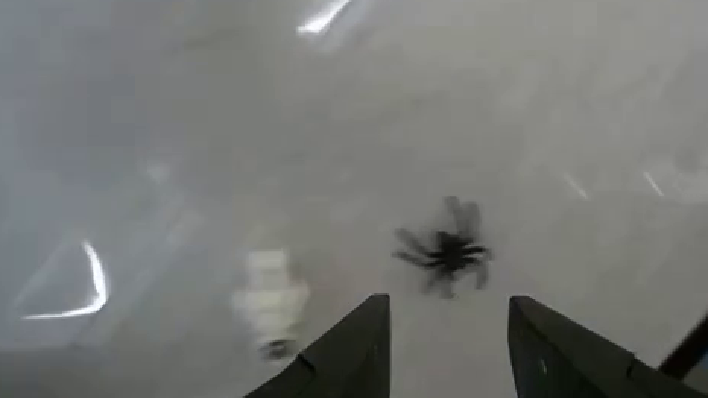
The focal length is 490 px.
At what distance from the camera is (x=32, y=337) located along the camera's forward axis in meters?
0.14

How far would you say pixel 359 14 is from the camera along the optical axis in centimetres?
13.0

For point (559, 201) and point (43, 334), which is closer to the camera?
point (43, 334)

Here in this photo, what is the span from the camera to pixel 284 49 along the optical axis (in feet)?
0.42

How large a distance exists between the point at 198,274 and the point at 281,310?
0.084ft

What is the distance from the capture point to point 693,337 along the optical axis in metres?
0.21

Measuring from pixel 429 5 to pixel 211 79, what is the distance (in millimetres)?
60

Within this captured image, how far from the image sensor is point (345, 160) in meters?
0.14

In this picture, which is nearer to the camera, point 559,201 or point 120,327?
point 120,327

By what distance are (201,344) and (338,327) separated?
0.08m

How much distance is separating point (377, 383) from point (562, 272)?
0.390ft

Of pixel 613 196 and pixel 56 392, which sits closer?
pixel 56 392

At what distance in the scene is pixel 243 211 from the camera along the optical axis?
0.14 meters

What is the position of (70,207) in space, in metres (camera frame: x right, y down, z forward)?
(-0.070, 0.002, 0.130)

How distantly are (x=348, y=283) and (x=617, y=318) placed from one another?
0.386ft

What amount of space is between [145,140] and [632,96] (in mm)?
148

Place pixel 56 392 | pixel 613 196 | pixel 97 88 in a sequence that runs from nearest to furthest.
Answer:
pixel 97 88
pixel 56 392
pixel 613 196

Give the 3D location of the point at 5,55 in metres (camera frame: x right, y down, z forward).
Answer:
(-0.076, -0.031, 0.117)

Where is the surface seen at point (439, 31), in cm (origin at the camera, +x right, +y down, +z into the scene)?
(2.4, -4.6, 13.6)

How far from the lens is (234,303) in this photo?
0.486 feet

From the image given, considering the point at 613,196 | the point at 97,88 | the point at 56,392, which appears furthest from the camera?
the point at 613,196

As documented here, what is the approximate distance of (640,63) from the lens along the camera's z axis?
15.3cm

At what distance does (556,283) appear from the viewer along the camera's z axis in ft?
0.57
